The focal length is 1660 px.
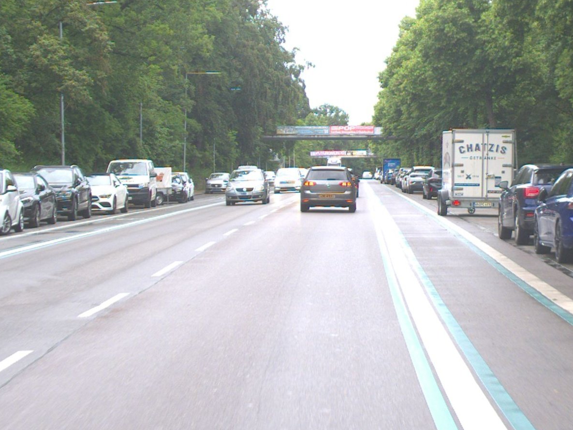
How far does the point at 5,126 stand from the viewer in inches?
2014

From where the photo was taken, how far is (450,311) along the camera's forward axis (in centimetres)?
1628

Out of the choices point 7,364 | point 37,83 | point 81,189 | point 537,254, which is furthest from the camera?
point 37,83

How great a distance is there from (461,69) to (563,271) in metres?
56.8

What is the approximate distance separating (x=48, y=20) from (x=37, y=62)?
2017 millimetres

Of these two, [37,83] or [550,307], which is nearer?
[550,307]

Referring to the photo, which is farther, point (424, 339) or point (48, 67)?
point (48, 67)

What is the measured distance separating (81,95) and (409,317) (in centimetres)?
4899

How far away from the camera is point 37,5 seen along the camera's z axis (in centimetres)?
6860

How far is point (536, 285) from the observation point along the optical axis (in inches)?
779

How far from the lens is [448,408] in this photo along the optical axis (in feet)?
33.8

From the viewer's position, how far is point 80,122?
6793cm

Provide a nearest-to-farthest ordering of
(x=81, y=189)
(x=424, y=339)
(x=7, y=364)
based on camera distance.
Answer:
(x=7, y=364) < (x=424, y=339) < (x=81, y=189)

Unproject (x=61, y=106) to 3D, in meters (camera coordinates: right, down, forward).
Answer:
(-8.66, -4.16, 63.97)

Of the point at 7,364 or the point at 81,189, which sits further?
the point at 81,189

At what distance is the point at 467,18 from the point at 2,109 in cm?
3273

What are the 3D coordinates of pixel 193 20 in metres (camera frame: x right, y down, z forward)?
(-4.15, -8.60, 73.61)

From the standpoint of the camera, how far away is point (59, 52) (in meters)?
61.7

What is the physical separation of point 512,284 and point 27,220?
21.2m

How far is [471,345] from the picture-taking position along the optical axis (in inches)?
532

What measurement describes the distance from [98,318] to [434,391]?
5545 mm

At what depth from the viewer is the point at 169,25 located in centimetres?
7232

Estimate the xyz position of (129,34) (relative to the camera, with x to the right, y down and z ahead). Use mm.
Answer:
(-7007, -7994, 74001)
